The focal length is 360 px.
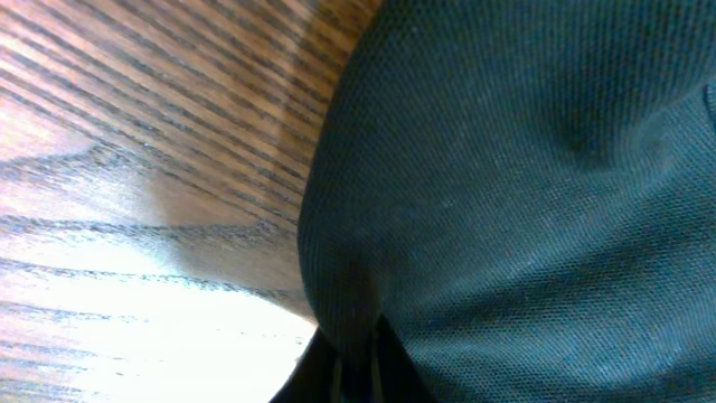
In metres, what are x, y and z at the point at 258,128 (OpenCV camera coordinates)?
(-0.019, -0.014, 0.069)

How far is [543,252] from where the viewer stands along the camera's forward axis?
0.087m

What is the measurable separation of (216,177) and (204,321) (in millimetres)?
39

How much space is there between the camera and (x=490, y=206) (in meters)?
0.079

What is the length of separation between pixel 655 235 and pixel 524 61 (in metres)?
0.059

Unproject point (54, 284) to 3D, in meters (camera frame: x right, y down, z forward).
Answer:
(-0.066, 0.018, 0.077)

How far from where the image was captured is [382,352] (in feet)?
0.232

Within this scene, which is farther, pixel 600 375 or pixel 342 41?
pixel 600 375

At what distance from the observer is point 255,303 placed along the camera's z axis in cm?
8.8

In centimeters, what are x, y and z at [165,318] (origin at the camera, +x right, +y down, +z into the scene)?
(-4.7, 2.8, 8.6)

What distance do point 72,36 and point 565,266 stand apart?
0.367 ft

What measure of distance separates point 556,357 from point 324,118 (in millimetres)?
89

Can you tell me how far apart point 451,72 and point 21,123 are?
0.076m

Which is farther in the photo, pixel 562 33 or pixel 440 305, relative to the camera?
pixel 440 305

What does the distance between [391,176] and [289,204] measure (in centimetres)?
2.2

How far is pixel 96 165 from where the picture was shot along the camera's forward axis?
0.068 metres

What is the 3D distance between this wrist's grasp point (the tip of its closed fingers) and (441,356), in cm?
2.4

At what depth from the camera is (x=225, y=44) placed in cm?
6.2

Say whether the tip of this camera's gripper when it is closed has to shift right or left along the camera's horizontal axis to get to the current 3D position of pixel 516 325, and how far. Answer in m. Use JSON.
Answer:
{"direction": "right", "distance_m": 0.042}

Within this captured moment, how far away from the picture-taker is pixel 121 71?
0.061 m

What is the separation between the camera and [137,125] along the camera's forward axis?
6.6 centimetres

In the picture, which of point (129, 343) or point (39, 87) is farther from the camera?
point (129, 343)

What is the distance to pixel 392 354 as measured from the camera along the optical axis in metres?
0.070

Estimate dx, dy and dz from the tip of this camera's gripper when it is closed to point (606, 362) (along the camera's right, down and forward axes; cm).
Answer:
(7.0, 1.1, 0.5)
